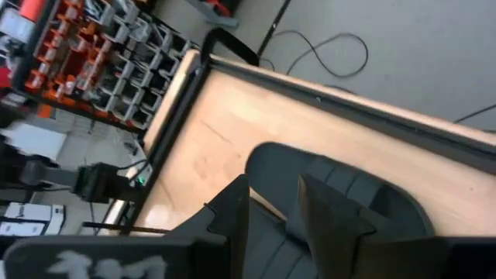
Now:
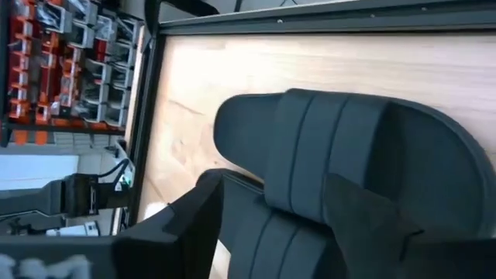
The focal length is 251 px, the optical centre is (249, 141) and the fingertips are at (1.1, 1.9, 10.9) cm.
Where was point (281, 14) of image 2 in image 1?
[321, 95]
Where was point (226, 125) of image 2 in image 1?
[258, 162]
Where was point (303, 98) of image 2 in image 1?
[329, 165]
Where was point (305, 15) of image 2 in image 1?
[338, 103]
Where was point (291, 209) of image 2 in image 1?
[303, 239]
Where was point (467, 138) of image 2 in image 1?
[426, 219]
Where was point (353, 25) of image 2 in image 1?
[372, 124]
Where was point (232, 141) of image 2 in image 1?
[261, 176]
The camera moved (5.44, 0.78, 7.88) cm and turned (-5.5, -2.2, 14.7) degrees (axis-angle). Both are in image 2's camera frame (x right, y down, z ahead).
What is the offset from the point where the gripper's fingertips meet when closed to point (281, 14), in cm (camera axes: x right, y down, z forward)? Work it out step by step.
In image 1: (321, 95)
Lens distortion: small
Corrected for the turn = (321, 95) rotated by (5.5, 2.2, -14.7) degrees = (316, 50)
Shift in y = 50 - 14 = 36 px
Pixels from centre = 50 - 141 = -91 px
Depth = (focal length * move down - pixels from centre * move ahead) / shift = (251 * 0.78 - (-91) * 7.88) / 36 = (195.78 - (-717.08)) / 36 = 912.86 / 36 = 25.4 cm
Right of the camera ≈ 3.3 cm
Down from the camera ≈ -13.0 cm
From the fingertips = (right, down, depth) - fingertips = (3.3, -13.0, 25.4) - (1.1, 1.9, 10.9) = (2.2, -14.9, 14.5) cm
Would the fingertips close on that exact spot? no
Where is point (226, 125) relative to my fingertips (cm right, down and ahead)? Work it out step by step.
In image 1: (258, 162)
Lens distortion: small
Corrected for the turn = (258, 162) rotated by (5.5, 2.2, -14.7) degrees = (269, 134)
Shift in x = 269 - 226 = 43 px
Pixels from centre = 269 - 249 = 20 px
Depth = (focal length * move right - pixels from centre * move ahead) / shift = (251 * 5.44 - 20 * 7.88) / 43 = (1365.44 - 157.6) / 43 = 1207.84 / 43 = 28.1 cm
Right of the camera = (x - centre x) * depth / focal length = (226 - 249) * 28.1 / 251 = -2.6 cm
Down from the camera = (y - centre y) * depth / focal length = (125 - 141) * 28.1 / 251 = -1.8 cm
From the fingertips = (right, down, depth) - fingertips = (-2.6, -1.8, 28.1) - (1.1, 1.9, 10.9) = (-3.7, -3.7, 17.2) cm
Would the fingertips close on that exact spot? no
